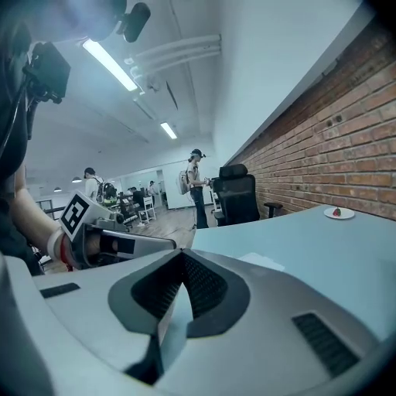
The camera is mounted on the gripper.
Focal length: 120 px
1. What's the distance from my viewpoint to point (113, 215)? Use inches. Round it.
Estimated at 7 inches.
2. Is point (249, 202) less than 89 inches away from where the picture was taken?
Yep.
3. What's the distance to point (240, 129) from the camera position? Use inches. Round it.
Close to 56 inches.
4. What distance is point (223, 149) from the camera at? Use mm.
About 2885 millimeters.
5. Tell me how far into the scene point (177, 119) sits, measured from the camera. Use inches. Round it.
Maybe 131 inches.
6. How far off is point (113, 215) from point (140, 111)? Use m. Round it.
I get 3.74 meters.
